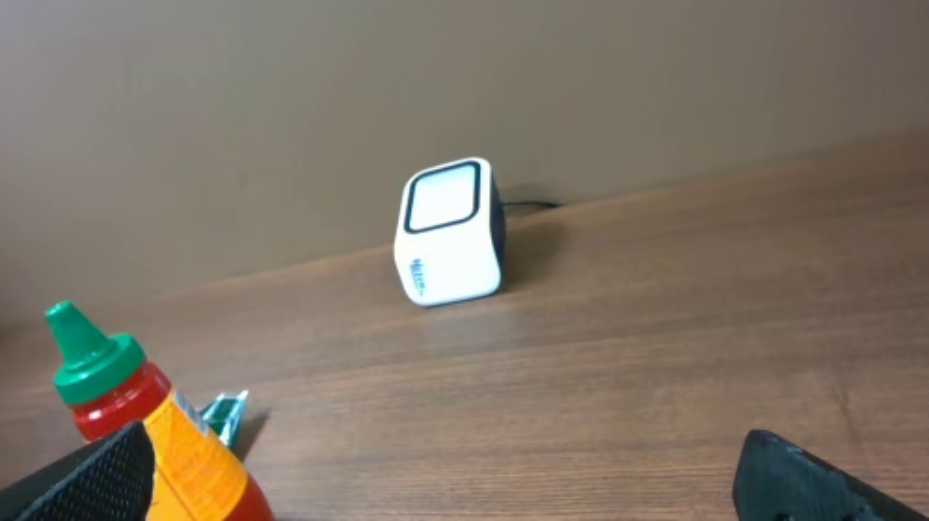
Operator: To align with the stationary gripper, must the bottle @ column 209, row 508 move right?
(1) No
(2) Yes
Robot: 2
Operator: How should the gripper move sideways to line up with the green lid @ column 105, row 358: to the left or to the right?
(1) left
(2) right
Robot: 1
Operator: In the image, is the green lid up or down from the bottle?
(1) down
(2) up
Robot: 2
